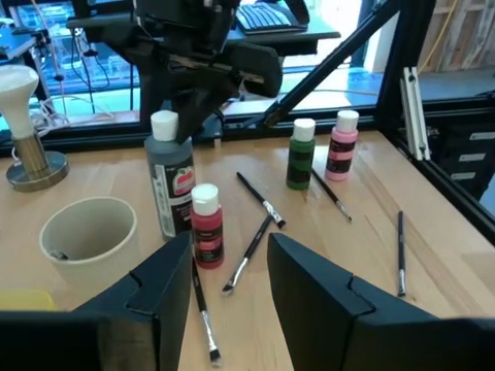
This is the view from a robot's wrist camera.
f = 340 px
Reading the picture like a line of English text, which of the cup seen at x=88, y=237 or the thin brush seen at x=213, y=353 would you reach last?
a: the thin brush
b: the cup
a
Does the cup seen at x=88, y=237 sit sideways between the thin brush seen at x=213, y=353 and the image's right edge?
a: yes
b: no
b
